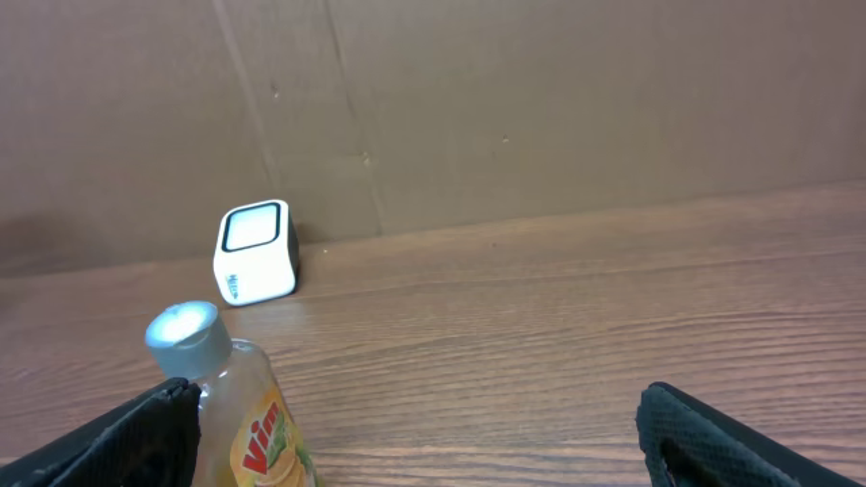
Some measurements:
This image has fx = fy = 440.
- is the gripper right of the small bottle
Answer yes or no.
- yes
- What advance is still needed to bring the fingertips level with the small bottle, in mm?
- 76 millimeters
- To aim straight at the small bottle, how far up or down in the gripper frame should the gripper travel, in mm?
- down: 111 millimeters
